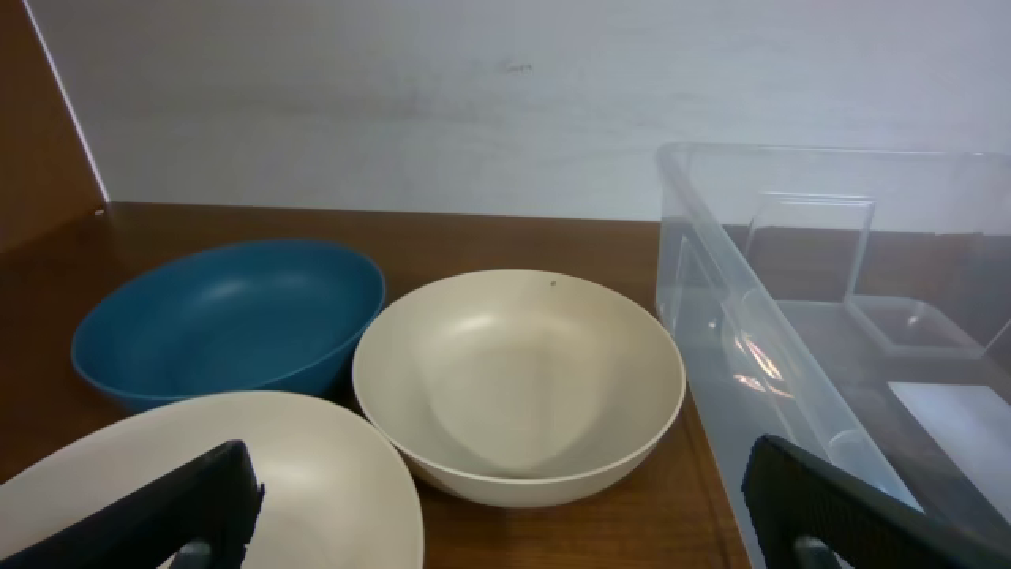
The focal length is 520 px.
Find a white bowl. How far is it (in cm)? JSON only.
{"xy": [522, 369], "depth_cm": 37.4}
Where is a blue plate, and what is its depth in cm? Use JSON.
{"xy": [244, 318], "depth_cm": 42.6}
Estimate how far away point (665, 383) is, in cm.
30.3
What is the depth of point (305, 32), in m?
0.540
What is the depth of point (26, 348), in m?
0.397
